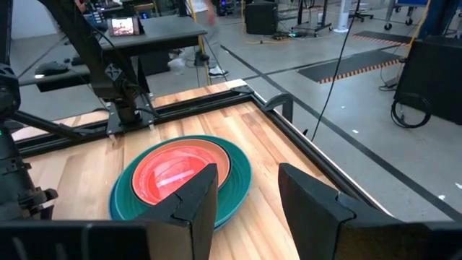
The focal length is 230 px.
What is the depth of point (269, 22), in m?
4.039
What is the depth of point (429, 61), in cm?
176.1
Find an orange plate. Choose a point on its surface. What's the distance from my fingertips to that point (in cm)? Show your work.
Where the fingertips would meet: at (252, 170), depth: about 10.9 cm
Orange plate: at (174, 162), depth: about 48.8 cm
Forward = object depth - fingertip depth = 48.8 - 10.9 = 37.9 cm
Right of the fingertips: about -12.6 cm
Down from the fingertips: about 4.9 cm
Total distance = sqrt(forward^2 + right^2 + down^2) = sqrt(37.9^2 + (-12.6)^2 + 4.9^2) = 40.2 cm
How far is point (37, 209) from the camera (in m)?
0.360
